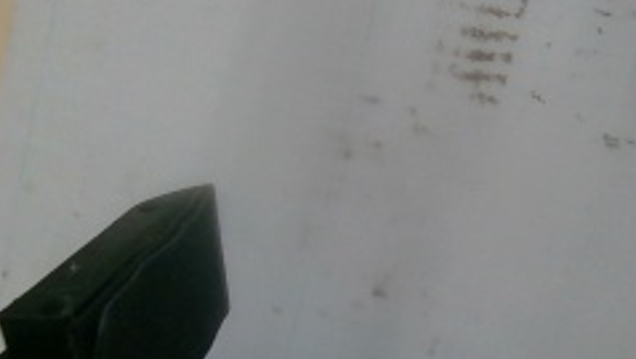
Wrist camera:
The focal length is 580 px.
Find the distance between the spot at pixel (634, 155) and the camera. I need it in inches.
around 10.7 inches
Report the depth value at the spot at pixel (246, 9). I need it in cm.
around 32.6 centimeters
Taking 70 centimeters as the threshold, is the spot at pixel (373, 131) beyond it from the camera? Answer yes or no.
no
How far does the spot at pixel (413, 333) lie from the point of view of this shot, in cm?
around 30.4 centimeters
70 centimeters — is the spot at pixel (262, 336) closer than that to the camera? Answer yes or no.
yes
